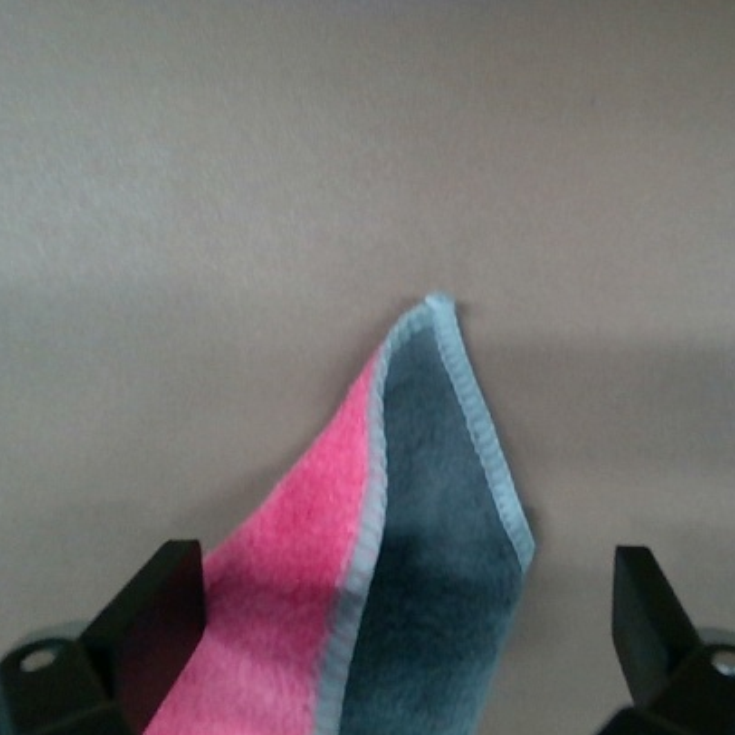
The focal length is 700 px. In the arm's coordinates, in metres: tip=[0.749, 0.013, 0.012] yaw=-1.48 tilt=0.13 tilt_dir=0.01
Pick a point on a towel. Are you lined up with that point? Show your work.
Towel: pixel (344, 638)
Going straight down, the gripper lands at: (416, 549)
Gap right in the image ≈ -0.013 m
Gap up in the image ≈ -0.006 m
Image right, in the arm's axes = (cos(yaw), sin(yaw)) = (cos(-1.48), sin(-1.48)) = (0.091, -0.996)
Image up, in the arm's axes = (-sin(yaw), cos(yaw)) = (0.996, 0.091)
Move = gap right * image right + gap up * image up = -0.013 * (0.091, -0.996) + (-0.006) * (0.996, 0.091) = (-0.007, 0.012) m
Target = tip + move = (0.749, 0.013) + (-0.007, 0.012) = (0.742, 0.025) m
Distance to move = sqrt((-0.007)^2 + 0.012^2) = 0.014 m
Lined up (within 0.02 m)? 0.014 < 0.02, so yes
